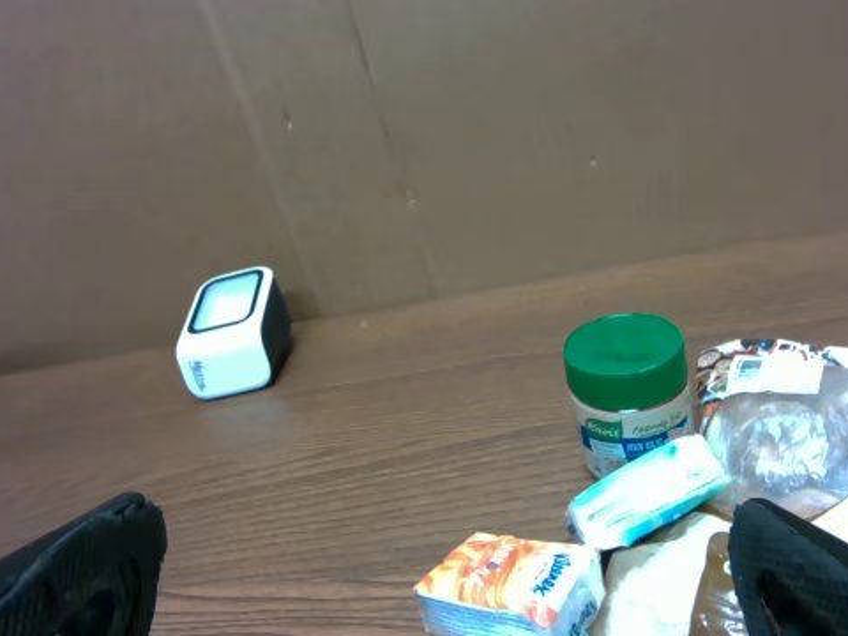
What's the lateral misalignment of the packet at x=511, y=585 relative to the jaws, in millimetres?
For the packet at x=511, y=585: 22 mm right.

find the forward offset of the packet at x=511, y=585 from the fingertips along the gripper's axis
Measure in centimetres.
10.2 cm forward.

